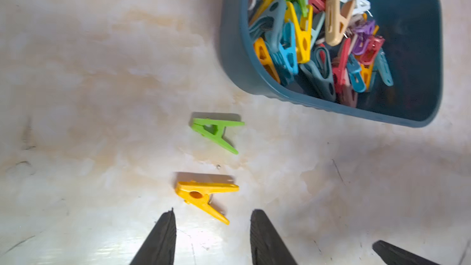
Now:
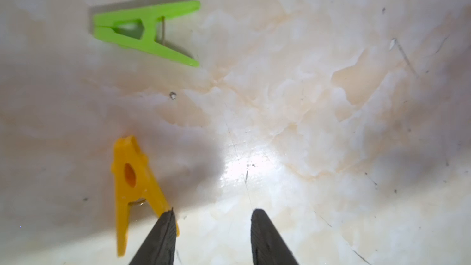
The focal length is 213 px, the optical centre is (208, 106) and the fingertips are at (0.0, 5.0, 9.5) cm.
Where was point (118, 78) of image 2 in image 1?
[194, 151]
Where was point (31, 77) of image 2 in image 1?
[152, 140]
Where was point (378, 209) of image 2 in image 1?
out of view
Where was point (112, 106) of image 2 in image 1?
[187, 166]
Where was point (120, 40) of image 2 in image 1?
[204, 132]
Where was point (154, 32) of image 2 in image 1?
[222, 133]
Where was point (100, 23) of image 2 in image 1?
[198, 123]
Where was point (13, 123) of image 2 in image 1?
[134, 164]
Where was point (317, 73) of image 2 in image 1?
[293, 171]
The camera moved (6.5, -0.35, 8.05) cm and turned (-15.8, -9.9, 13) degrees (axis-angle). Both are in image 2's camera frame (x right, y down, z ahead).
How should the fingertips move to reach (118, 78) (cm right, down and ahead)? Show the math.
Match in image 1: (194, 151)
Lens distortion: small
With the camera's turn undone = (194, 151) rotated by (15.8, 9.9, -13) degrees = (234, 90)
Shift in x = 234 - 118 = 116 px
Pixels from centre = 234 - 208 = 26 px
Depth = (focal length * move right - pixels from centre * move ahead) / shift = (213 * 6.5 - 26 * 8.05) / 116 = (1384.5 - 209.3) / 116 = 1175.2 / 116 = 10.1 cm
Right of the camera = (x - centre x) * depth / focal length = (118 - 208) * 10.1 / 213 = -4.3 cm
Down from the camera = (y - centre y) * depth / focal length = (78 - 106) * 10.1 / 213 = -1.3 cm
From the fingertips = (right, down, depth) - fingertips = (-4.3, -1.3, 10.1) - (0.0, 5.0, 9.5) = (-4.3, -6.3, 0.6) cm
Would the fingertips close on that exact spot? no
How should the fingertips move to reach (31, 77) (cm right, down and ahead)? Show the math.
Match in image 1: (152, 140)
Lens distortion: small
With the camera's turn undone = (152, 140) rotated by (15.8, 9.9, -13) degrees = (192, 88)
Shift in x = 192 - 31 = 161 px
Pixels from centre = 192 - 208 = -16 px
Depth = (focal length * move right - pixels from centre * move ahead) / shift = (213 * 6.5 - (-16) * 8.05) / 161 = (1384.5 - (-128.8)) / 161 = 1513.3 / 161 = 9.4 cm
Right of the camera = (x - centre x) * depth / focal length = (31 - 208) * 9.4 / 213 = -7.8 cm
Down from the camera = (y - centre y) * depth / focal length = (77 - 106) * 9.4 / 213 = -1.3 cm
From the fingertips = (right, down, depth) - fingertips = (-7.8, -1.3, 9.4) - (0.0, 5.0, 9.5) = (-7.8, -6.3, -0.1) cm
Would the fingertips close on that exact spot? no
